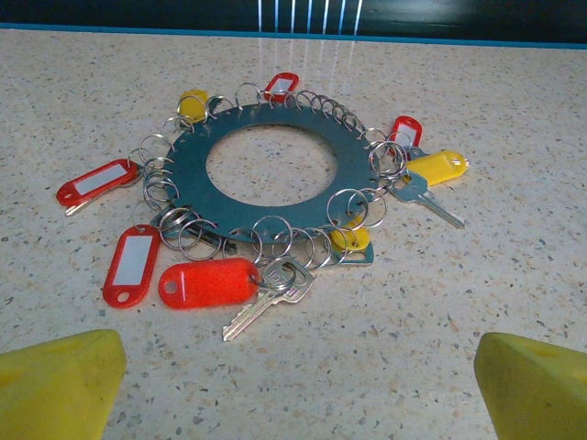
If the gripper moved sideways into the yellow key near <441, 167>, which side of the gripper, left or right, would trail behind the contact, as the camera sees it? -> Left
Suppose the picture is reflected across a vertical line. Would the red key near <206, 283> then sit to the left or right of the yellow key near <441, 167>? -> Right
